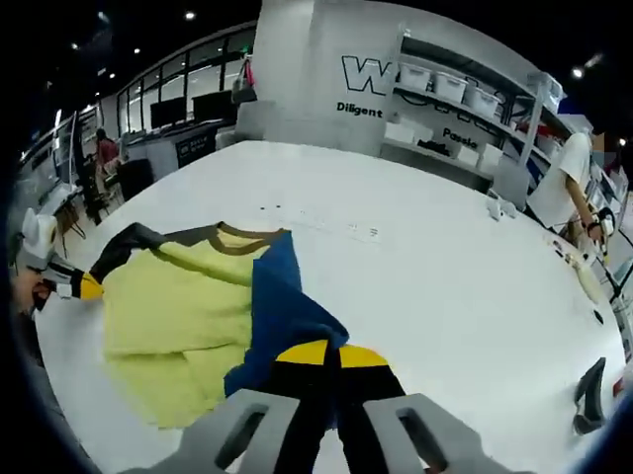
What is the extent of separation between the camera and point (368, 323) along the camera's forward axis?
240 mm

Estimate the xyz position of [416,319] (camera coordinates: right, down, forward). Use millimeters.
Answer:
(117, 95, 248)

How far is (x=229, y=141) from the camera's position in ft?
6.153

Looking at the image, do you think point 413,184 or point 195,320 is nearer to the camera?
point 195,320

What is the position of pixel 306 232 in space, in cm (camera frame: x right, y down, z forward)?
(-4.0, -2.7, 36.4)

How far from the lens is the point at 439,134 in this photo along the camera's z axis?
1939 mm

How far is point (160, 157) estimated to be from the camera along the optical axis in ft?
4.808

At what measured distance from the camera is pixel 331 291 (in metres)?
0.272

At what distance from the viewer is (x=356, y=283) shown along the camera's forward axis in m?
0.287

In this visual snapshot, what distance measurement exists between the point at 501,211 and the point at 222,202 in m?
0.872

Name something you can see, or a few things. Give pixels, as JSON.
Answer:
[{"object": "blue sleeve", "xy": [282, 316]}]

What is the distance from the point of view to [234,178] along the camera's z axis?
0.524 meters

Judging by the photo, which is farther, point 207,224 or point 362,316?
point 207,224

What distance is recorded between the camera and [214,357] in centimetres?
17.4

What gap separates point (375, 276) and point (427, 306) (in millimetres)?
90

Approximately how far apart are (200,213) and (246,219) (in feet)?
0.378

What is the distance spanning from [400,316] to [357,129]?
8.032ft

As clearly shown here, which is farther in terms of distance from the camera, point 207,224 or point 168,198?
point 168,198
